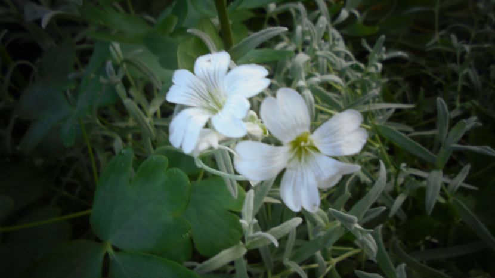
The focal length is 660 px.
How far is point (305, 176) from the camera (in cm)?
11.7
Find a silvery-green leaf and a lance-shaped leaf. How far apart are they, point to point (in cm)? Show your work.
Silvery-green leaf: at (254, 42), depth ≈ 14.1 cm
Lance-shaped leaf: at (407, 143), depth ≈ 16.0 cm
Offset in the image plane ≈ 4.3 cm
Depth offset = 16.0 − 14.1 = 1.9 cm
Total distance = √(offset in the image plane² + depth offset²) = √(4.3² + 1.9²) = 4.7 cm
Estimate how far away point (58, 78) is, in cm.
18.8
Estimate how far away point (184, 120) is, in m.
0.117
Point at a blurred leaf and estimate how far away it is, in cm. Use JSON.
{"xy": [141, 204], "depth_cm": 14.3}
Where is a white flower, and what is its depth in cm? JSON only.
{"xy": [301, 150], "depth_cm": 12.1}
